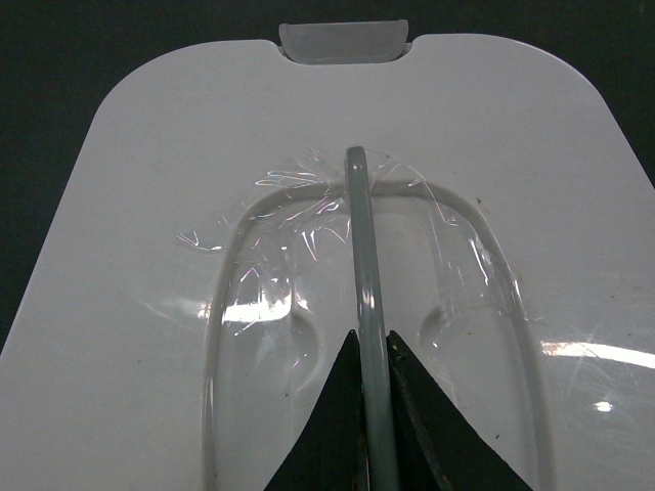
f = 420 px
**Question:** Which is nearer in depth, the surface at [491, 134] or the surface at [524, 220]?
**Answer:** That would be the surface at [524, 220].

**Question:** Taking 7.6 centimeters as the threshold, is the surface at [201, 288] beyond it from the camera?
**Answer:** Yes

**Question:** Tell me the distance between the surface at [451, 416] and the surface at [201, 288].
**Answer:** Around 9.2 centimeters, point to point.

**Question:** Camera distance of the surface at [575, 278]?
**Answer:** Approximately 13.1 centimeters.

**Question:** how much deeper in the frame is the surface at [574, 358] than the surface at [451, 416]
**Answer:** 5.0 centimeters farther.

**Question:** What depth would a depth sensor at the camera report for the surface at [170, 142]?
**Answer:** The surface at [170, 142] sits about 16.8 centimeters away.

